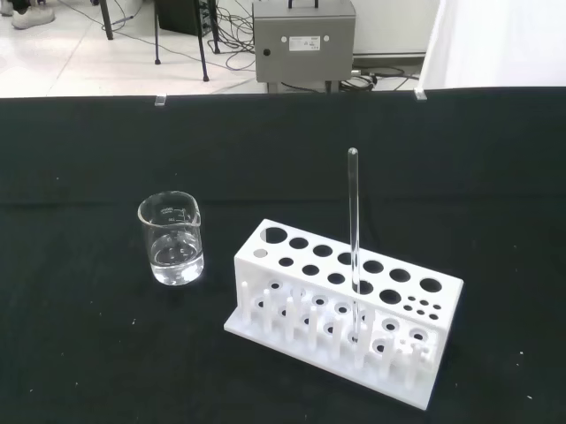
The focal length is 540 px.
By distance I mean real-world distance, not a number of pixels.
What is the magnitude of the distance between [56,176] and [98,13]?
3.138 m

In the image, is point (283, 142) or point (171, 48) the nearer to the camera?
point (283, 142)

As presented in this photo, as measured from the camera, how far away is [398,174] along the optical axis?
85.2cm

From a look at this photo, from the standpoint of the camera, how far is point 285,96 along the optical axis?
41.50 inches

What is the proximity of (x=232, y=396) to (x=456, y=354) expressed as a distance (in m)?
0.244

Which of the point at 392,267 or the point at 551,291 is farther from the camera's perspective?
the point at 551,291

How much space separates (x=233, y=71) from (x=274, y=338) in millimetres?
2515

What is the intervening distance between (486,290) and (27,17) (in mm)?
3491

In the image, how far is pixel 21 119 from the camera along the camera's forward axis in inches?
38.51

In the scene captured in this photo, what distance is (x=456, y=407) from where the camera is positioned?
0.538m

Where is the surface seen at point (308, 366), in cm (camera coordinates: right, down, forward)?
(2.4, 16.3, 57.3)

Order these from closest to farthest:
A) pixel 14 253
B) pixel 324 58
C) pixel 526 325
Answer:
pixel 526 325 → pixel 14 253 → pixel 324 58

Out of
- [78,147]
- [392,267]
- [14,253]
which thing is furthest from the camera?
[78,147]

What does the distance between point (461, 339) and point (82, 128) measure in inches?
28.21

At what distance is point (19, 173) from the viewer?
33.37 inches

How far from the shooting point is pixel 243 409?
535 mm

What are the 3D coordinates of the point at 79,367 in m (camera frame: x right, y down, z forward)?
(-0.217, 0.163, 0.572)

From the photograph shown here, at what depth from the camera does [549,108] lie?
1021 millimetres

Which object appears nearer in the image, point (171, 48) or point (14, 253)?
point (14, 253)

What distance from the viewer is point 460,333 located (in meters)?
0.609

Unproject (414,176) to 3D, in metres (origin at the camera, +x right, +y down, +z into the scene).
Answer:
(0.202, -0.058, 0.848)

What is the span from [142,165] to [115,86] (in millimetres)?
2095

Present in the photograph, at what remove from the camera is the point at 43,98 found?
1.043 m
